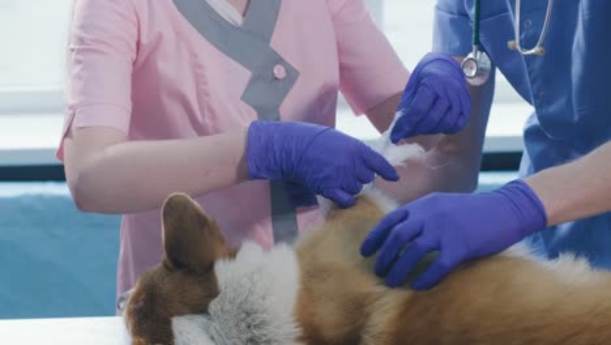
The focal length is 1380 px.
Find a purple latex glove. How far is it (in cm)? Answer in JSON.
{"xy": [452, 231], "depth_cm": 134.0}
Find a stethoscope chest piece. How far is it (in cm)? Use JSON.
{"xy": [477, 67], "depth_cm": 163.7}
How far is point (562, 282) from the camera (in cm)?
129.5
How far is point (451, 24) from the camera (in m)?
1.770
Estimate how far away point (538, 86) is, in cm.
167.5
